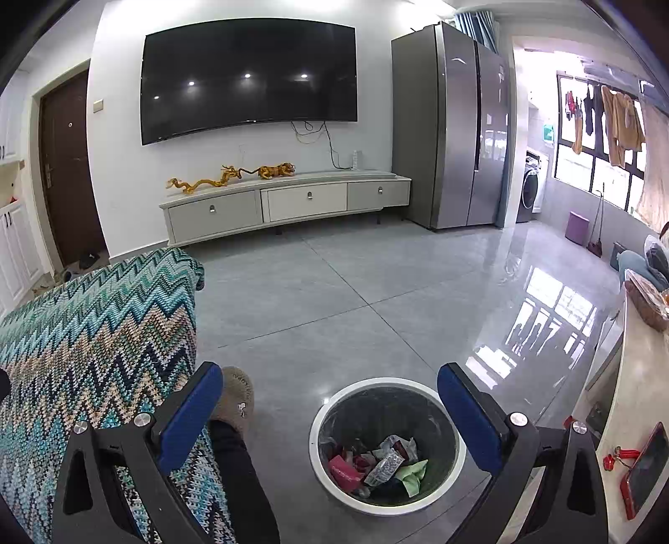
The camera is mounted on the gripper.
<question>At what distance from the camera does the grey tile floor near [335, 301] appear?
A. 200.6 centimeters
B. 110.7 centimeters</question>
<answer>B</answer>
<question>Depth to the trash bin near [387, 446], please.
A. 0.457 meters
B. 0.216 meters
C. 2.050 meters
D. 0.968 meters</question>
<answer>A</answer>
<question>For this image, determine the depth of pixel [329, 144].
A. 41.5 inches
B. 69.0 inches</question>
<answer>B</answer>
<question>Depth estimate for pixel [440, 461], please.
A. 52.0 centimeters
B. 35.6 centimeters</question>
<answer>B</answer>
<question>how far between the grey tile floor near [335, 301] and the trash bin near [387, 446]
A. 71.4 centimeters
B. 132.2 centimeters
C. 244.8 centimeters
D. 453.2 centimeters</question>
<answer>A</answer>
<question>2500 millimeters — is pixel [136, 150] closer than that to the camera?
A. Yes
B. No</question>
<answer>A</answer>
